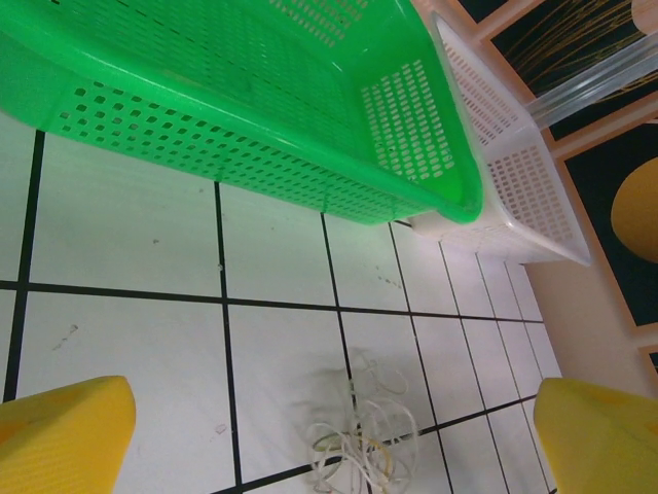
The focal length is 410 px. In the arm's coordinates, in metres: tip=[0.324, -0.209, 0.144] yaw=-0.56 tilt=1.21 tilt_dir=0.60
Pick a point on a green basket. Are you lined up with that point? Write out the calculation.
Green basket: at (312, 103)
Going straight down, the gripper lands at: (107, 447)
Gap right in the picture ≈ 0.097 m
Gap up in the picture ≈ 0.301 m
Picture right, in the arm's axes = (cos(yaw), sin(yaw)) = (cos(-0.56), sin(-0.56)) = (0.847, -0.531)
Picture up, in the arm's axes = (-sin(yaw), cos(yaw)) = (0.531, 0.847)
Move = gap right × picture right + gap up × picture up = 0.097 × (0.847, -0.531) + 0.301 × (0.531, 0.847) = (0.242, 0.203) m
Target = tip + move = (0.324, -0.209) + (0.242, 0.203) = (0.566, -0.006) m
Length of the move = √(0.242² + 0.203²) = 0.316 m
Lined up (within 0.02 m)? 0.316 ≥ 0.02, so no
